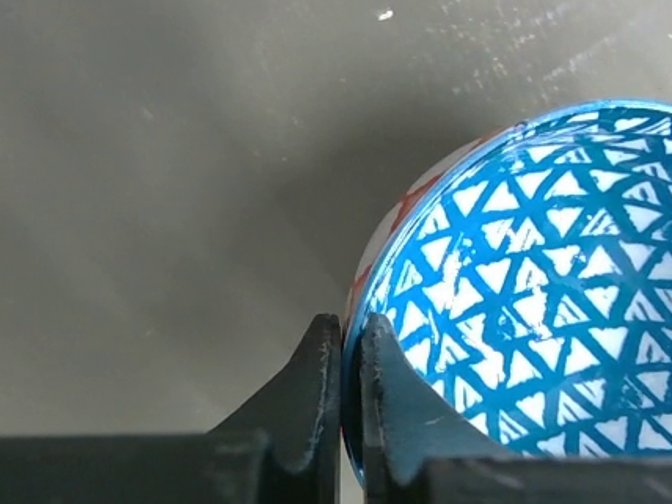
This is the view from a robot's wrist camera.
Please determine how far apart the point at (x=561, y=245) and the tilted blue-and-white bowl at (x=592, y=300) are. Tell me briefly.
About 18 millimetres, straight-line.
How far away from the viewer does the tilted blue-and-white bowl at (x=592, y=300) sit? Tell me briefly.
172 millimetres from the camera.
Find the real distance, not the image one, between the point at (x=295, y=217) and the point at (x=104, y=270). Tell me briefly.
About 53 millimetres.
What depth does the camera see the point at (x=118, y=289) at? Tell me briefly.
Somewhere near 166 millimetres.
